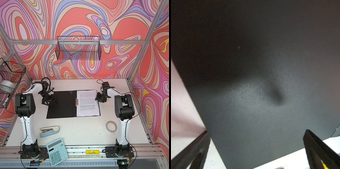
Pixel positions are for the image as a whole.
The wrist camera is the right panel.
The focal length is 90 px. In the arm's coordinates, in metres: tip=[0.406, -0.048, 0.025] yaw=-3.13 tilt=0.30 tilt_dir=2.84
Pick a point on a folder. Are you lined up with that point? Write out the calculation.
Folder: pixel (251, 58)
Where the gripper would land: (249, 122)
Gap right in the picture ≈ 0.002 m
Gap up in the picture ≈ 0.071 m
Picture right, in the arm's axes = (cos(yaw), sin(yaw)) = (cos(-3.13), sin(-3.13)) = (-1.000, -0.012)
Picture up, in the arm's axes = (-sin(yaw), cos(yaw)) = (0.012, -1.000)
Move = gap right * picture right + gap up * picture up = 0.002 * (-1.000, -0.012) + 0.071 * (0.012, -1.000) = (-0.001, -0.071) m
Goal = tip + move = (0.406, -0.048) + (-0.001, -0.071) = (0.405, -0.119) m
Length of the move = sqrt((-0.001)^2 + (-0.071)^2) = 0.071 m
Lined up (within 0.02 m)? 0.071 >= 0.02, so no
